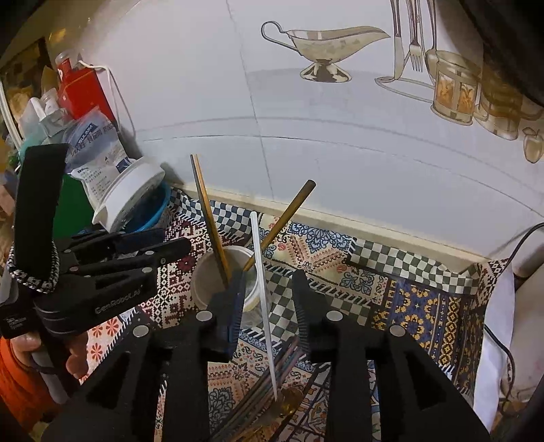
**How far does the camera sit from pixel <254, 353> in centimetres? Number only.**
24.8

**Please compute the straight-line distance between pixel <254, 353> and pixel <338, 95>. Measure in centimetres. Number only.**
33.5

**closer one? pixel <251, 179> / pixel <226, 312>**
pixel <226, 312>

